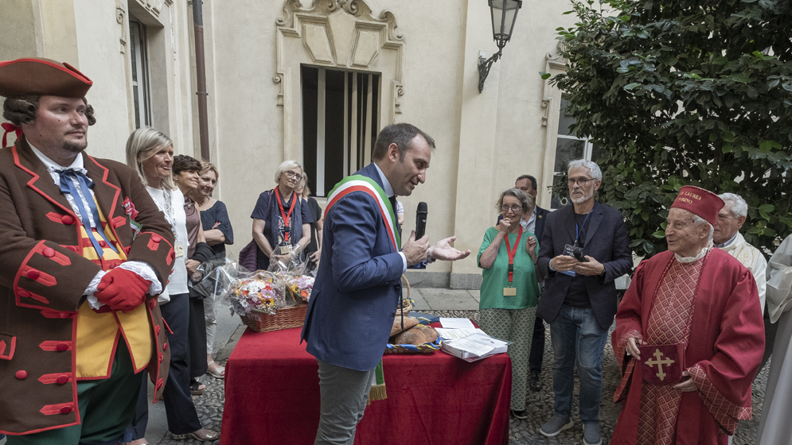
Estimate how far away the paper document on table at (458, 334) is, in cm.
342.6
